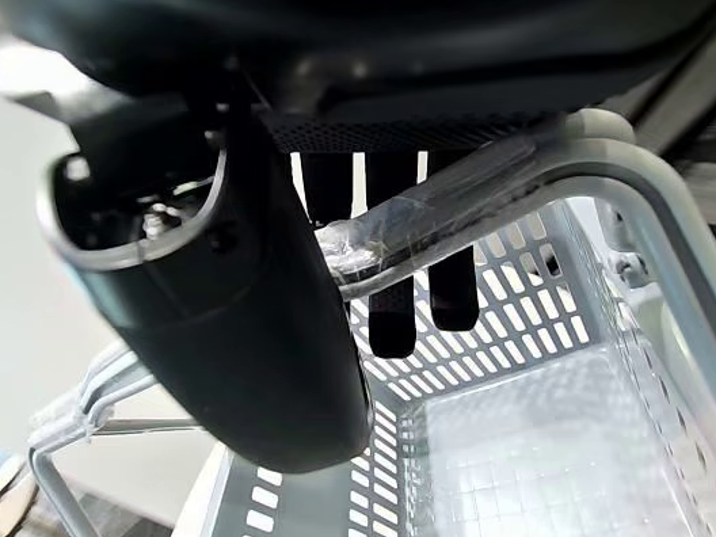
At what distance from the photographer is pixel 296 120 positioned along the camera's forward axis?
2.47 inches

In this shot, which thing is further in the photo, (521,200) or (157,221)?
(521,200)

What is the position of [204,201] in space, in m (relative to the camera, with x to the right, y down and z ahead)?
(-0.020, -0.009, 0.053)

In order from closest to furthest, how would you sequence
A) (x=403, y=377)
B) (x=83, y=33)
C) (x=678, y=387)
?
(x=83, y=33)
(x=678, y=387)
(x=403, y=377)

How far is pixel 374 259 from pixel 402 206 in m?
0.01

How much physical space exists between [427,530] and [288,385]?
323 millimetres

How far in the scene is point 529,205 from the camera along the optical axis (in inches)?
3.33

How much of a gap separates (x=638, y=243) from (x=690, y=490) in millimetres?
260

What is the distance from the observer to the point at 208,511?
0.24 m

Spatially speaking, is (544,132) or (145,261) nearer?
(145,261)

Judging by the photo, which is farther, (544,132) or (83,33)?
(544,132)

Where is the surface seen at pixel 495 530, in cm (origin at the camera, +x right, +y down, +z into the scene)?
(10.0, 19.1, 29.3)

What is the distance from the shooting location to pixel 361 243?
9.4 cm

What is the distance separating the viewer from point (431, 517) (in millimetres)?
323

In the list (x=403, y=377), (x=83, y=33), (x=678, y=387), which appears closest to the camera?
(x=83, y=33)

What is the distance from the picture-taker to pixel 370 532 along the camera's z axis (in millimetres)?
307

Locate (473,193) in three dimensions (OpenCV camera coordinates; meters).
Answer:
(0.025, -0.016, 0.087)

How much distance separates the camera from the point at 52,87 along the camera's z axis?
49mm

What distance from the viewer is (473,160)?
0.284 feet

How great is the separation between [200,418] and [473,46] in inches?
2.68

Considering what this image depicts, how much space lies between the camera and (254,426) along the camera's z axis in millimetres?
70

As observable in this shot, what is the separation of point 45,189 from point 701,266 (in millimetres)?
111

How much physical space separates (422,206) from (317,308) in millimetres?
39
